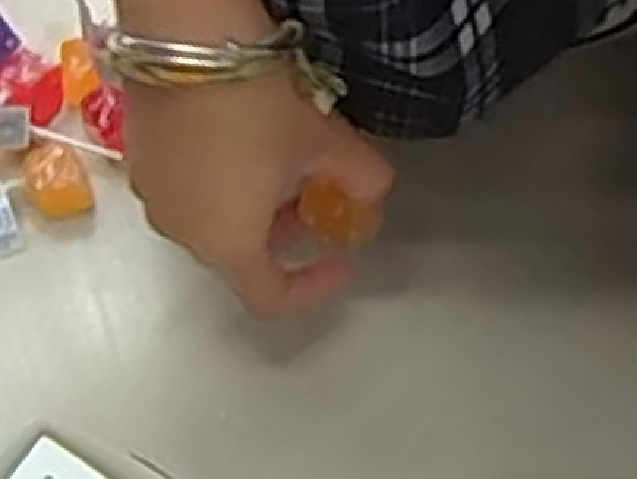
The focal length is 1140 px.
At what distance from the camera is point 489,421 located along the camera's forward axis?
1.506 ft

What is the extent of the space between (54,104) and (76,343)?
0.117m

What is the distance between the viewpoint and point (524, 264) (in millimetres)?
499

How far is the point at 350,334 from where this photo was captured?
1.554 feet

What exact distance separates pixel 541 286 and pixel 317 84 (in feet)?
0.550

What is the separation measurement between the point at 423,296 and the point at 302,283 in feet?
0.238

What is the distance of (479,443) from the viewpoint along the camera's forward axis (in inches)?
17.90

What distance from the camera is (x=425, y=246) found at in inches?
19.62

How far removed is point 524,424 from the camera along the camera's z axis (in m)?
0.459

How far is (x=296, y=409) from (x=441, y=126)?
0.125 meters

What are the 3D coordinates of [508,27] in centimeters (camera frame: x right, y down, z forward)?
(6.7, -7.5, 42.3)

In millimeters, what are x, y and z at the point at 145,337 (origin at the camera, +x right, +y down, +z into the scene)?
(-72, 41, 469)

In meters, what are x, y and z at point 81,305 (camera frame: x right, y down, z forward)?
(-0.100, 0.028, 0.475)

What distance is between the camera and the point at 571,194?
20.41 inches

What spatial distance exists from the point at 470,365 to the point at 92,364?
154 mm

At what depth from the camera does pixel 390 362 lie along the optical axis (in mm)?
469

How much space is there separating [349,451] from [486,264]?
0.105m

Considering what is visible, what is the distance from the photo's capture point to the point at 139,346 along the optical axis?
1.533 ft
